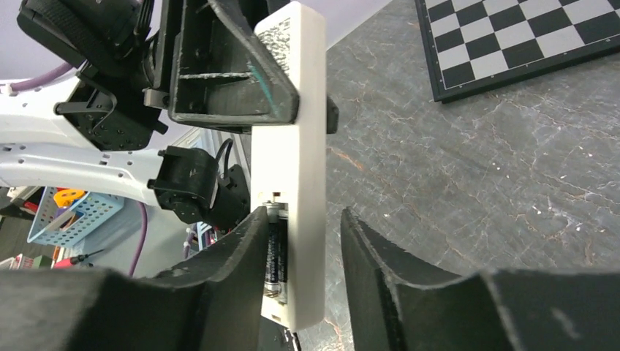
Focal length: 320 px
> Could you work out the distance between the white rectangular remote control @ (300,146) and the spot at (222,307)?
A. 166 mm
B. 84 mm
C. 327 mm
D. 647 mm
B. 84 mm
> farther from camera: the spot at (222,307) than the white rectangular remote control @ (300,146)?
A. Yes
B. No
B. No
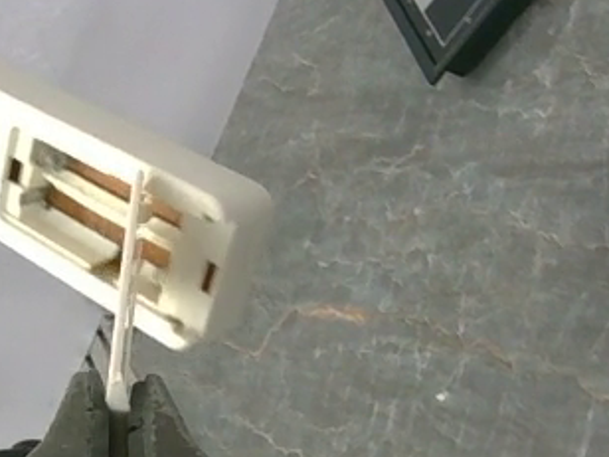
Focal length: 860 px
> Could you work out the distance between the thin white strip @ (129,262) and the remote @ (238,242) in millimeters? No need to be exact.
22 mm
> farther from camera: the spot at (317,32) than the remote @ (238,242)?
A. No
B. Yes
B. Yes
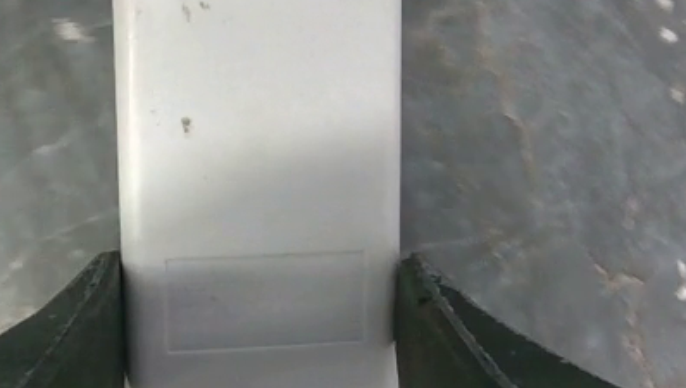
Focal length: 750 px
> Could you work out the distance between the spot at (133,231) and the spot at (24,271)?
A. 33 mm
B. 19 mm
A. 33 mm
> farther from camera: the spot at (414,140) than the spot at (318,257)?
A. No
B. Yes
B. Yes
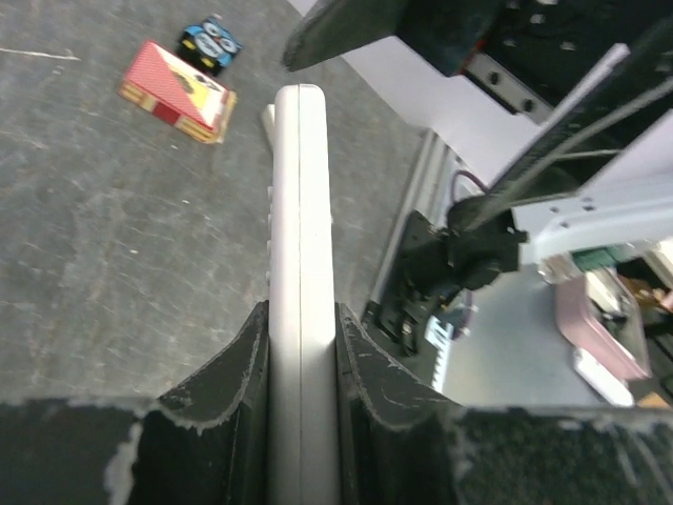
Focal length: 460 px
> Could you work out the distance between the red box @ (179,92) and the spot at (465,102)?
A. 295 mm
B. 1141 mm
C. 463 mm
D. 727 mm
C. 463 mm
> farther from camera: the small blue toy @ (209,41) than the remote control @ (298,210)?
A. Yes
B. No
A. Yes
